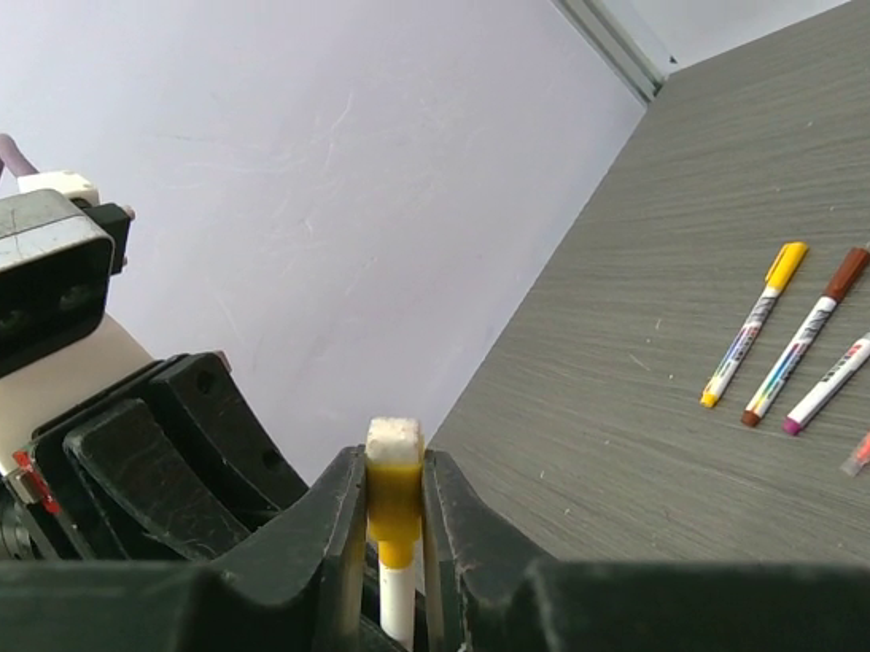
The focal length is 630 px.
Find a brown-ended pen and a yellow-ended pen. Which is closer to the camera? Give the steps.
Brown-ended pen: at (859, 258), depth ≈ 40.6 cm
Yellow-ended pen: at (788, 261), depth ≈ 45.3 cm
Depths: 40.6 < 45.3
Closer to the camera: brown-ended pen
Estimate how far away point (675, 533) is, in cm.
41.6
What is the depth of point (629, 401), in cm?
52.2
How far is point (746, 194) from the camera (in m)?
0.546
